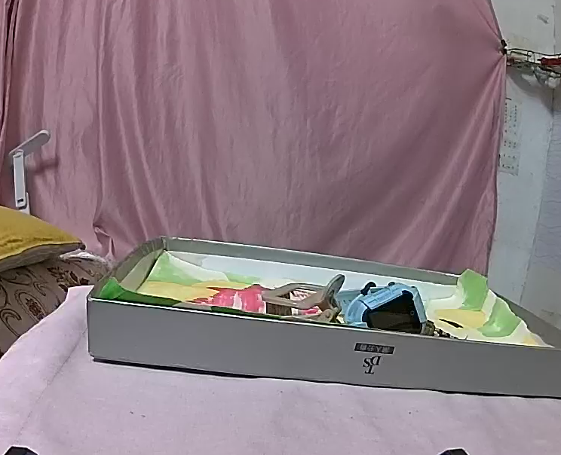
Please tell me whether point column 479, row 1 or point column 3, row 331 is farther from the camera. Point column 479, row 1.
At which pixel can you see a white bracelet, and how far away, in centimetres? I don't see a white bracelet.
